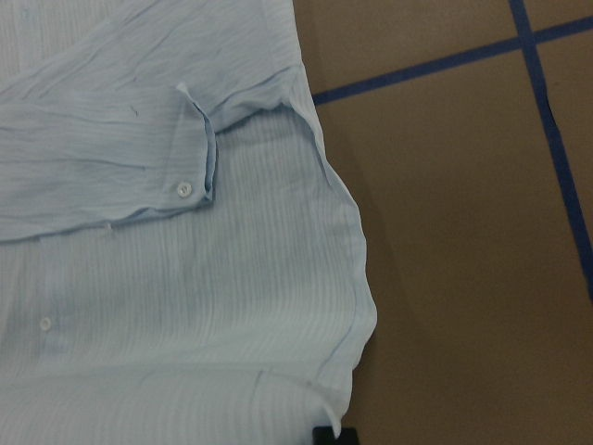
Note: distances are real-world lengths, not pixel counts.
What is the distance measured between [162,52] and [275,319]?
10.02 inches

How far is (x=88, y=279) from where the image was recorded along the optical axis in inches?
14.87

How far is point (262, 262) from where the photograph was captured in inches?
13.59

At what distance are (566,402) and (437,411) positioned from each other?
0.086m

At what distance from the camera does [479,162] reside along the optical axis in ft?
1.043

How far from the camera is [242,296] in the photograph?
0.346 metres

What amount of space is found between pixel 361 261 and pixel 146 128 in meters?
0.220

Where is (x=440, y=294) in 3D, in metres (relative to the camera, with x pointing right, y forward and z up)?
(0.105, 0.315, -0.054)

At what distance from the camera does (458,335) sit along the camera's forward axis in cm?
31.1

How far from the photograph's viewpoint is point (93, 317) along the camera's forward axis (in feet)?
1.224

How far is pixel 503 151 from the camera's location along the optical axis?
0.315m

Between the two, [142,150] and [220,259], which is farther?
[142,150]

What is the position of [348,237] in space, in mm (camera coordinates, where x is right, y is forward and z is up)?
(40, 331, -13)

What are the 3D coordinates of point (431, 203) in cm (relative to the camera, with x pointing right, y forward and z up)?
(10.1, 32.3, 1.3)

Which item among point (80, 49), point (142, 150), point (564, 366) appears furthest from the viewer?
point (80, 49)

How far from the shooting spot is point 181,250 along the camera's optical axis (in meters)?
0.362

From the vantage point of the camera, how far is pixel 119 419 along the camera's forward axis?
0.233 meters

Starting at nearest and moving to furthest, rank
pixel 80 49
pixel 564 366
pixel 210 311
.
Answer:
pixel 564 366 < pixel 210 311 < pixel 80 49

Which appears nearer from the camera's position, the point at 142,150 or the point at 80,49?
the point at 142,150

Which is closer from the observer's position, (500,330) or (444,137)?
(500,330)

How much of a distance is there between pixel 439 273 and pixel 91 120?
32.9cm

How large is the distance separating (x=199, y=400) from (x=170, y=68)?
0.285m

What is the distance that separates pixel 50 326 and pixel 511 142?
1.353 feet
